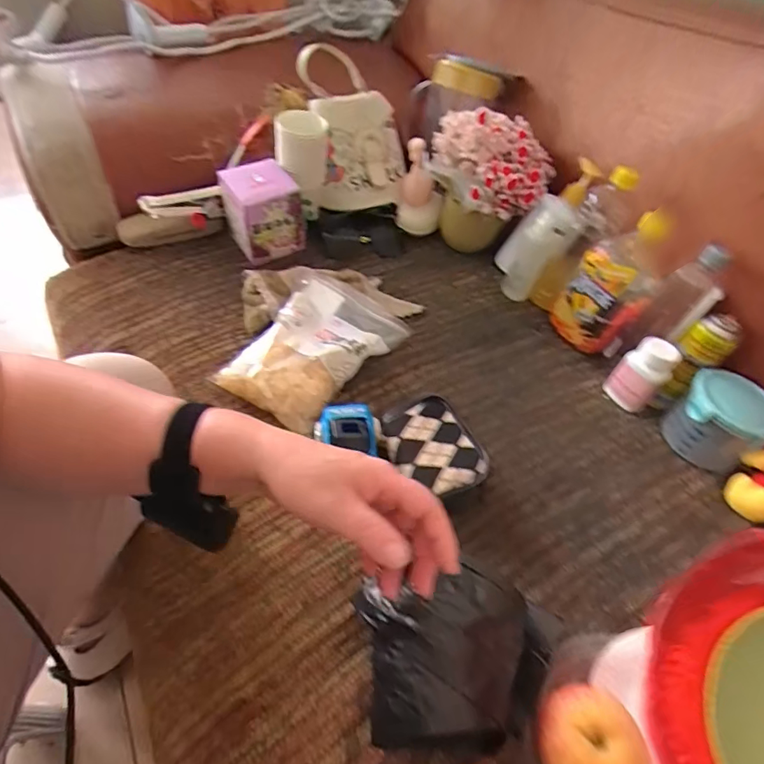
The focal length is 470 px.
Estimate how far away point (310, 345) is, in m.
0.587
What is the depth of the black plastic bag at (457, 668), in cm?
38.3
